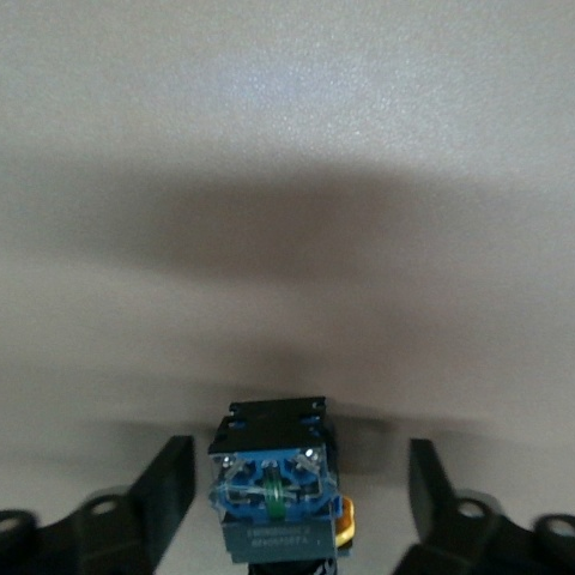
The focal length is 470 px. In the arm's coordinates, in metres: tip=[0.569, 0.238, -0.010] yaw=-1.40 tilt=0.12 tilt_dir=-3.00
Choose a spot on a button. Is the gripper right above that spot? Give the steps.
Button: pixel (274, 491)
Spot straight below the gripper: (305, 458)
Error right in the image ≈ -0.006 m
Error up in the image ≈ 0.011 m, after correcting for the viewing angle (in raw pixels, the point is below the landing spot)
Image right, in the arm's axes = (cos(yaw), sin(yaw)) = (cos(-1.40), sin(-1.40)) = (0.170, -0.985)
Image up, in the arm's axes = (-sin(yaw), cos(yaw)) = (0.985, 0.170)
Move = error right * image right + error up * image up = -0.006 * (0.170, -0.985) + 0.011 * (0.985, 0.170) = (0.010, 0.008) m
New position = tip + move = (0.569, 0.238) + (0.010, 0.008) = (0.579, 0.246) m
Length of the move = sqrt(0.010^2 + 0.008^2) = 0.013 m
Lined up (within 0.02 m)? 0.013 < 0.02, so yes
